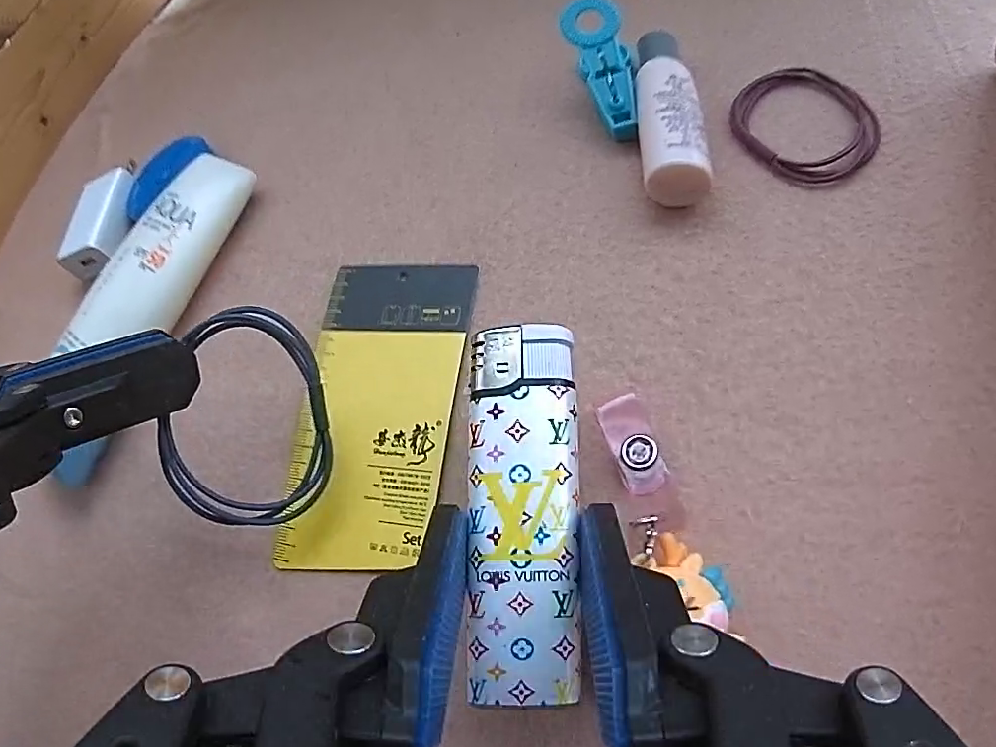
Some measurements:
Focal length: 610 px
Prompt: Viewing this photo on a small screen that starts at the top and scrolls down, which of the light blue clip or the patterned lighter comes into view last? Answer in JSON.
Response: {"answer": "the patterned lighter"}

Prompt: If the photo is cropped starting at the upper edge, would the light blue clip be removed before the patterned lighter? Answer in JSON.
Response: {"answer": "yes"}

